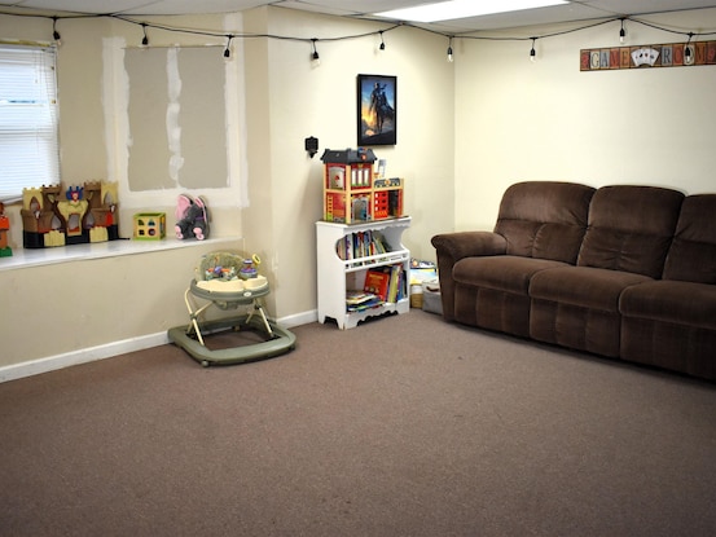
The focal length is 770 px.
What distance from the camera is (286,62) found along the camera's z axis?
544cm

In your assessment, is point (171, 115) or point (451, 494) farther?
point (171, 115)

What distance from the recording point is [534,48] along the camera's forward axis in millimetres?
6271

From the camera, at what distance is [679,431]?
3831 mm

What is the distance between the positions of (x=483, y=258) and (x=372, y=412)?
2014mm

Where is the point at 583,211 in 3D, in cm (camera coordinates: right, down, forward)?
(168, -42, 578)

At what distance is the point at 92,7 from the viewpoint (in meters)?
5.01

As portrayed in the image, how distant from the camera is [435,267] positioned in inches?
261

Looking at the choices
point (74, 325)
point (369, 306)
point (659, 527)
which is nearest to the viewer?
point (659, 527)

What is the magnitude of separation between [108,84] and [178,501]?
10.9 feet

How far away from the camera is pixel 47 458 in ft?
11.8

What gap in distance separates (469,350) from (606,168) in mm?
1939

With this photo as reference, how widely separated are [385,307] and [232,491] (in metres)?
2.82

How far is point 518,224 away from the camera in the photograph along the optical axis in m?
6.07

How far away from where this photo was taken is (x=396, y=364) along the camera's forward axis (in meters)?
4.88

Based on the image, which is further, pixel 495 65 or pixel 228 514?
pixel 495 65

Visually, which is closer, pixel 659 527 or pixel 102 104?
pixel 659 527

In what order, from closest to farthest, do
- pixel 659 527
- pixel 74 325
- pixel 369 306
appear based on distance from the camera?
1. pixel 659 527
2. pixel 74 325
3. pixel 369 306

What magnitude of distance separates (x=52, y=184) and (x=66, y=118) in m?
0.47

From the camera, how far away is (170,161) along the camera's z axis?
5.64m

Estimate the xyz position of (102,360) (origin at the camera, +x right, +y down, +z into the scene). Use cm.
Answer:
(-165, 59, 498)

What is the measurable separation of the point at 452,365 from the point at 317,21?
8.74 ft

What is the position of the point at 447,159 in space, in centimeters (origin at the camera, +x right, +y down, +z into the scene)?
(79, -97, 687)
